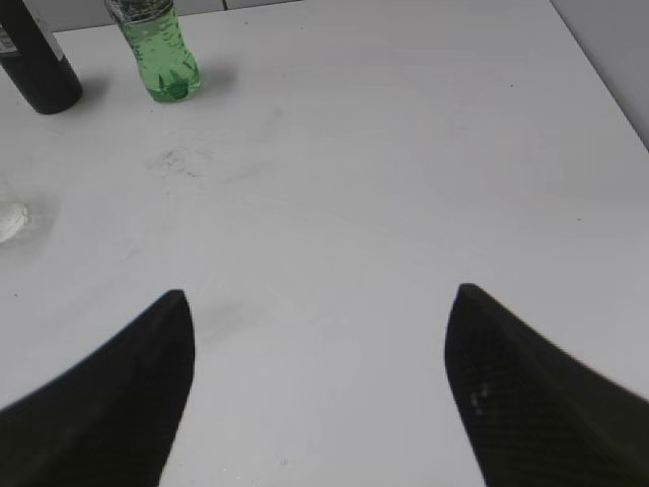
Query: The surface at x=560, y=460 to the surface at x=346, y=451, how far? Answer in centimetres. No need to be exact. Answer in a sentence.
Result: The direct distance between the surface at x=560, y=460 and the surface at x=346, y=451 works out to 26cm.
Query: whats closer to the camera the surface at x=31, y=66 or the surface at x=346, y=451
Answer in a sentence.
Result: For the surface at x=31, y=66 versus the surface at x=346, y=451, closer to the camera is the surface at x=346, y=451.
Query: Where along the depth axis is the surface at x=560, y=460, counting from the camera? Answer in centimetres. No need to be exact. Answer in a sentence.
Result: Looking through the camera, the surface at x=560, y=460 is about 7cm away.
Query: How far is the surface at x=343, y=203 from where the picture was taken? Answer in centimetres. No need to be exact. Answer in a sentence.
Result: The surface at x=343, y=203 has a depth from the camera of 43cm.
Query: Between the surface at x=207, y=369 and the surface at x=341, y=218, which is further from where the shot was taken? Answer in a sentence.
Result: Measured from the camera, the farther of the surface at x=341, y=218 and the surface at x=207, y=369 is the surface at x=341, y=218.
Query: What's the 3D distance the surface at x=341, y=218 to the surface at x=207, y=369? Answer in centimetres. No need to be exact. Answer in a sentence.
Result: The distance separating the surface at x=341, y=218 and the surface at x=207, y=369 is roughly 16cm.
Query: I want to know how far the surface at x=535, y=95 is from the camera. Answer in centimetres. No need to be exact. Answer in a sentence.
Result: Relative to the camera, the surface at x=535, y=95 sits at a depth of 49cm.
